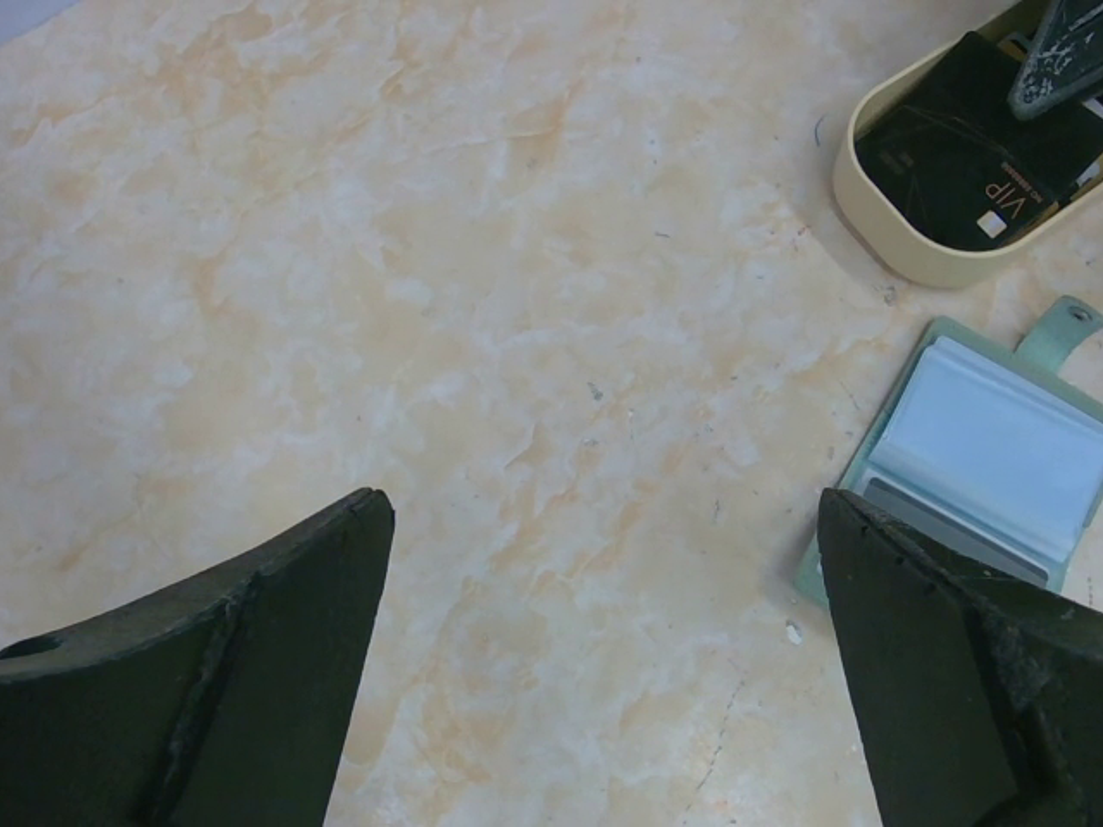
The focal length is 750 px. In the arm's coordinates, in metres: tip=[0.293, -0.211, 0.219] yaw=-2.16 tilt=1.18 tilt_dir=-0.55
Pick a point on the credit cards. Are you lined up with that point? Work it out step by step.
Credit cards: pixel (971, 159)
Spot straight below the gripper: (644, 592)
Gap right in the picture ≈ 0.161 m
Gap up in the picture ≈ 0.199 m
Picture right, in the arm's axes = (cos(yaw), sin(yaw)) = (cos(-2.16), sin(-2.16)) = (-0.556, -0.831)
Picture up, in the arm's axes = (-sin(yaw), cos(yaw)) = (0.831, -0.556)
Move = gap right * picture right + gap up * picture up = 0.161 * (-0.556, -0.831) + 0.199 * (0.831, -0.556) = (0.076, -0.244) m
Target = tip + move = (0.293, -0.211) + (0.076, -0.244) = (0.369, -0.455) m
Distance to move = sqrt(0.076^2 + (-0.244)^2) = 0.256 m
Lined up (within 0.02 m)? 0.256 >= 0.02, so no
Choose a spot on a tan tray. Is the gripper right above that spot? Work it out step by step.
Tan tray: pixel (893, 242)
Spot straight below the gripper: (644, 592)
Gap right in the picture ≈ 0.121 m
Gap up in the picture ≈ 0.158 m
Picture right, in the arm's axes = (cos(yaw), sin(yaw)) = (cos(-2.16), sin(-2.16)) = (-0.556, -0.831)
Picture up, in the arm's axes = (-sin(yaw), cos(yaw)) = (0.831, -0.556)
Move = gap right * picture right + gap up * picture up = 0.121 * (-0.556, -0.831) + 0.158 * (0.831, -0.556) = (0.064, -0.188) m
Target = tip + move = (0.293, -0.211) + (0.064, -0.188) = (0.357, -0.399) m
Distance to move = sqrt(0.064^2 + (-0.188)^2) = 0.199 m
Lined up (within 0.02 m)? 0.199 >= 0.02, so no
